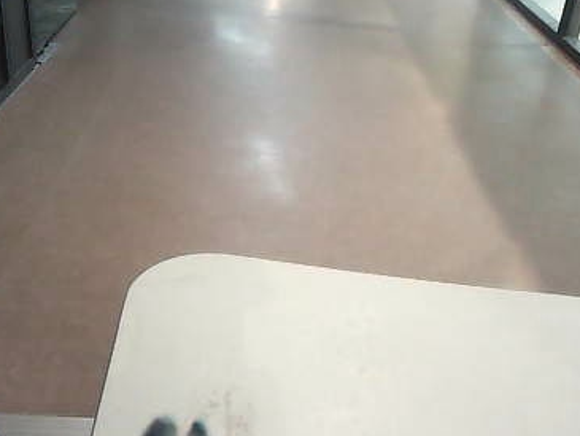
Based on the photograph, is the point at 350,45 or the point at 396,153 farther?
the point at 350,45

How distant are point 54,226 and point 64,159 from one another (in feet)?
1.004

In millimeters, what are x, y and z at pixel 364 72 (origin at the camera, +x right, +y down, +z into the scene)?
(270, -526, 2593)

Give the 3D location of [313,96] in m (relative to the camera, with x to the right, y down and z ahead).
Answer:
(0.079, -0.402, 2.363)

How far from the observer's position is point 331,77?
2.528 meters

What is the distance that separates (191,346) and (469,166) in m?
1.829

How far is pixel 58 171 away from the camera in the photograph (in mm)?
1795

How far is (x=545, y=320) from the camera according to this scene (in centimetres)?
40.7

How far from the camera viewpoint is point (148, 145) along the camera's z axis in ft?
6.435

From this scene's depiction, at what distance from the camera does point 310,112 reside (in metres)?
2.265

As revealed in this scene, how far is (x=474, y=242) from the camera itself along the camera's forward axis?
69.05 inches

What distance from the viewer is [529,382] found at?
0.366 metres

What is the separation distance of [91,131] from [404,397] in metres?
1.782

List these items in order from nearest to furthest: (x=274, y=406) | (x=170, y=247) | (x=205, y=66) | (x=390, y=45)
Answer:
(x=274, y=406)
(x=170, y=247)
(x=205, y=66)
(x=390, y=45)

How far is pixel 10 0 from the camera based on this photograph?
2.139m

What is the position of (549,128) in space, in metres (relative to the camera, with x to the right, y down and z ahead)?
(0.835, -0.293, 2.374)

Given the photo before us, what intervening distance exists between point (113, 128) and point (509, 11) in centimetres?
223.0

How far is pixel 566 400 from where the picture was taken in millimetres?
358

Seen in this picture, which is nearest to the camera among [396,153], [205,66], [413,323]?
[413,323]

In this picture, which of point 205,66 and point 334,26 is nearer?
point 205,66

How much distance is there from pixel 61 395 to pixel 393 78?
174.9cm

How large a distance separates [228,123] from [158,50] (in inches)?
23.96
